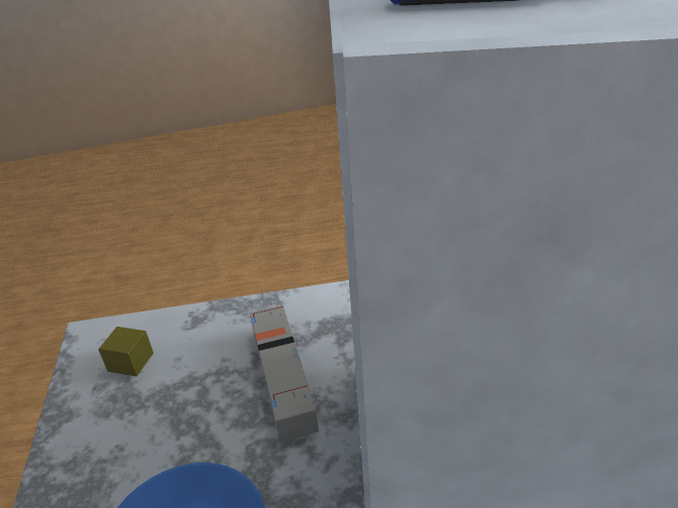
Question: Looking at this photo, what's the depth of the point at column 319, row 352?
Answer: About 31.5 in

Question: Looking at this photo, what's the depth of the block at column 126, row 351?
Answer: About 30.2 in

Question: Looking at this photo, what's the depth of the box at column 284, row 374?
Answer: About 28.3 in

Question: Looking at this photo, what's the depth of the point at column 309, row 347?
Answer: About 31.8 in

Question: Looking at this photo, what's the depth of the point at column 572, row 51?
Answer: About 8.2 in

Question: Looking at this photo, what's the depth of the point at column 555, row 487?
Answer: About 14.5 in

